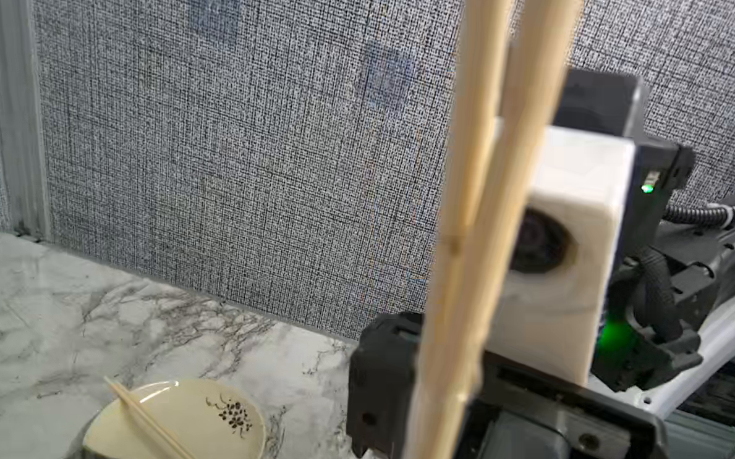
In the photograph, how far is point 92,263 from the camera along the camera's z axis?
0.589 m

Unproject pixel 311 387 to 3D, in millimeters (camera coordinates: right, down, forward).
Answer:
(-67, 178, 480)

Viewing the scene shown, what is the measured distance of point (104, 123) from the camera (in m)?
0.631

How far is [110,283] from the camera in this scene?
21.92 inches

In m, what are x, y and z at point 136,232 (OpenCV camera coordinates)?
(-0.365, 0.009, 0.672)

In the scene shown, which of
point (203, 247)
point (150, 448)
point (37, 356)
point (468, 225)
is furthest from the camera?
point (203, 247)

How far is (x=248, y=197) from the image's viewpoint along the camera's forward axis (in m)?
0.633

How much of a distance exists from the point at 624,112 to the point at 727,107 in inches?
23.56

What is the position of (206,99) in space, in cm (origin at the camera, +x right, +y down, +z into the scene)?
(-22.1, -16.3, 60.3)

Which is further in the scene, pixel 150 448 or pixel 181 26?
pixel 181 26

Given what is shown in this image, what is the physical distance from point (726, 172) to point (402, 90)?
0.435m

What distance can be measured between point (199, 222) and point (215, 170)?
83 mm

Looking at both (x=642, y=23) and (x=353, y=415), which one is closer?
(x=353, y=415)

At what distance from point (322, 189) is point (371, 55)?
17.6 cm

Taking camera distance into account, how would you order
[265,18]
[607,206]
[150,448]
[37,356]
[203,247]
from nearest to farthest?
[607,206] < [150,448] < [37,356] < [265,18] < [203,247]

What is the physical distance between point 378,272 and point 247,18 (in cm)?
36.2

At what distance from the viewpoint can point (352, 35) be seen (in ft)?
1.834

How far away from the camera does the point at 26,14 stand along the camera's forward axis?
1.963 feet

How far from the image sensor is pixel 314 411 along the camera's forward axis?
44.7cm

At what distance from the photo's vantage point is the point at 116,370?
1.405 feet

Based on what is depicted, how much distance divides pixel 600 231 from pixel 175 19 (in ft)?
2.090

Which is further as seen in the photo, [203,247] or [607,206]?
[203,247]

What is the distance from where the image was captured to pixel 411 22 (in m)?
0.547
